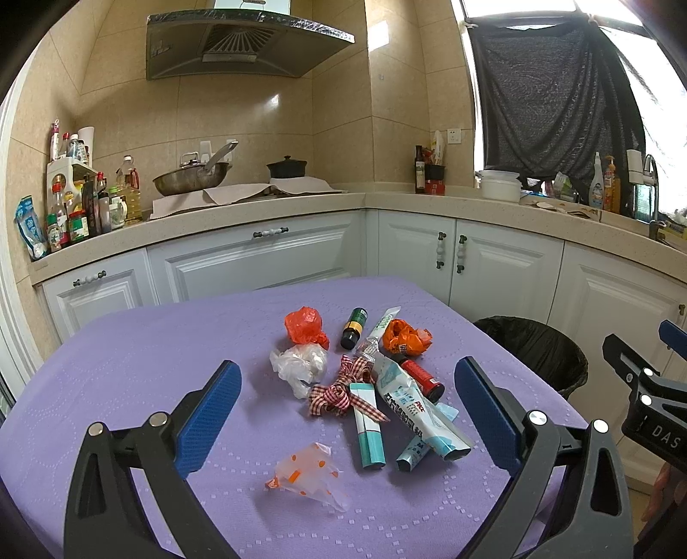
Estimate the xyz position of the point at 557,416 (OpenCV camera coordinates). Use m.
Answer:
(0.213, 0.129, 0.179)

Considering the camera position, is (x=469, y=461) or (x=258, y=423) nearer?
(x=469, y=461)

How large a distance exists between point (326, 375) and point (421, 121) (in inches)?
53.54

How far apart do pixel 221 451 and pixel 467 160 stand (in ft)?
4.658

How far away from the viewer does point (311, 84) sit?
3.912ft

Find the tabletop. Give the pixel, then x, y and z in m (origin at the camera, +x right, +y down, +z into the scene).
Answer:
(129,366), at (-0.305, 0.108, 0.263)

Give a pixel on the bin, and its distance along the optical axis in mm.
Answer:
(536, 351), 465 mm

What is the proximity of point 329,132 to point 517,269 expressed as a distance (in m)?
1.115

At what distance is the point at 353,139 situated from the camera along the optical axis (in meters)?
1.101

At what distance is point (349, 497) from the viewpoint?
5.73 inches

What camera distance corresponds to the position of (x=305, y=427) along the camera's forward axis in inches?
8.31

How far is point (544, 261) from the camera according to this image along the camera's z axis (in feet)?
1.772

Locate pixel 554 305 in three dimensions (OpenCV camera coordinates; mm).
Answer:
(550, 43, 539)

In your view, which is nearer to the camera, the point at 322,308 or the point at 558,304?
the point at 322,308

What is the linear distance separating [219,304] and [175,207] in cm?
48.5

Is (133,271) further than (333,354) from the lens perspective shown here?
Yes

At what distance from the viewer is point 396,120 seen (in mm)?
1049

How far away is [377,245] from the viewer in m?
1.019

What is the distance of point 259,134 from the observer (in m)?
1.141
